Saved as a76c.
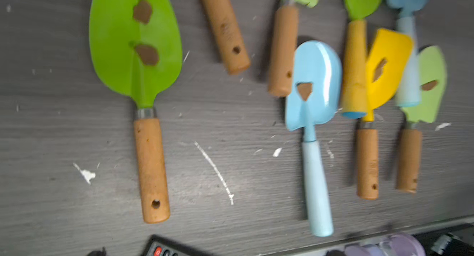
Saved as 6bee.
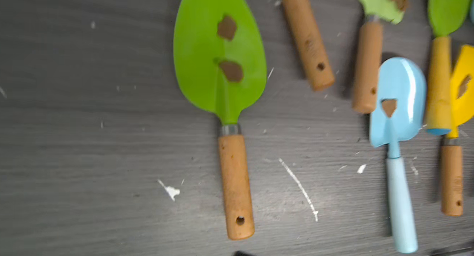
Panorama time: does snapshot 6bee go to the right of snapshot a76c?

no

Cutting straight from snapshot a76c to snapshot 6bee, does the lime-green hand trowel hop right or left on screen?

right

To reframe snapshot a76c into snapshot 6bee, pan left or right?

left

